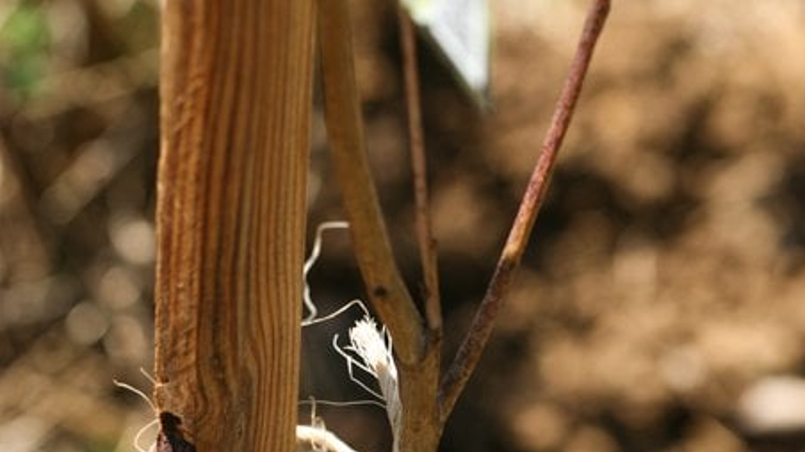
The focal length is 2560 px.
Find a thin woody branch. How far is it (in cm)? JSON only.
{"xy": [421, 169], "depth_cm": 62.0}
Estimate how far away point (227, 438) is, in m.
0.630
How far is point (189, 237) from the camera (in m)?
0.600
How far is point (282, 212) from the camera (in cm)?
61.1
